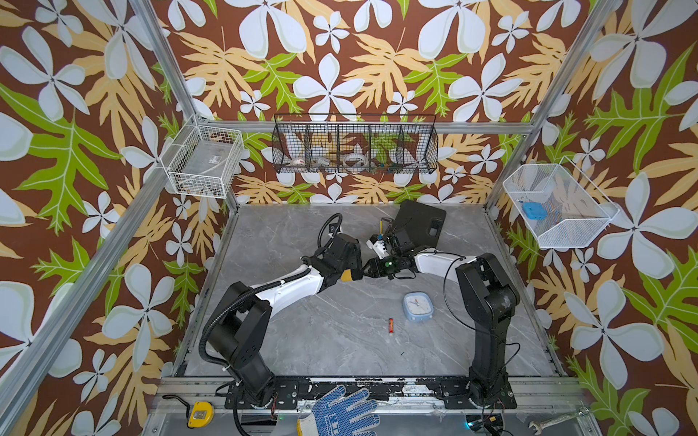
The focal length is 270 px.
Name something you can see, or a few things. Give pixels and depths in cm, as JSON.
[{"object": "blue white knit glove", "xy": [340, 412], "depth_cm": 72.6}, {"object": "yellow tape measure", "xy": [202, 414], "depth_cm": 70.9}, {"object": "black plastic tool case", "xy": [416, 224], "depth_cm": 108.5}, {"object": "black wire basket", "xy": [308, 144], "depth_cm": 98.4}]
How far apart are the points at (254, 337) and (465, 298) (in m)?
0.424
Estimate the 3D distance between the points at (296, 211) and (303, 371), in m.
0.671
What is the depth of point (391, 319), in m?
0.889
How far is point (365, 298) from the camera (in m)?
0.947
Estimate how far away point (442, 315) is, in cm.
90.6
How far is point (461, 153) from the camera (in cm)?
105.6
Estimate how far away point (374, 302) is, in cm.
93.8
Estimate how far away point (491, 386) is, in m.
0.636
